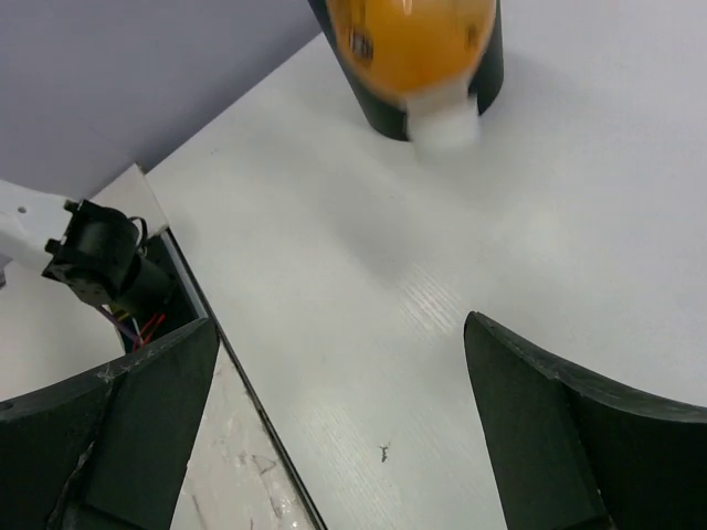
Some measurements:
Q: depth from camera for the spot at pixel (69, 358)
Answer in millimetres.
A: 557 mm
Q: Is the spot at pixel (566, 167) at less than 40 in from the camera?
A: yes
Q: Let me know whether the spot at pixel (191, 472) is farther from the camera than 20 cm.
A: yes
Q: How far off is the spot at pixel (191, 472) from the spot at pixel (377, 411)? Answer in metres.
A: 0.191 m
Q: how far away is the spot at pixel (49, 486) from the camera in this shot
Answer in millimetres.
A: 68 mm
